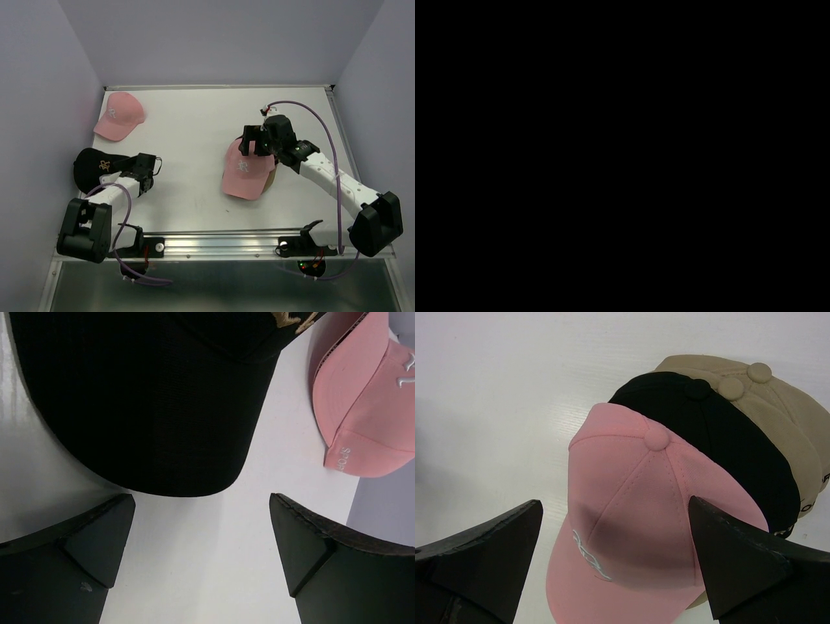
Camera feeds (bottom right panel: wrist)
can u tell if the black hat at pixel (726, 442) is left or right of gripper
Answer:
right
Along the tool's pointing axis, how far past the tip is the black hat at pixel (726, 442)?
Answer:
1.6 in
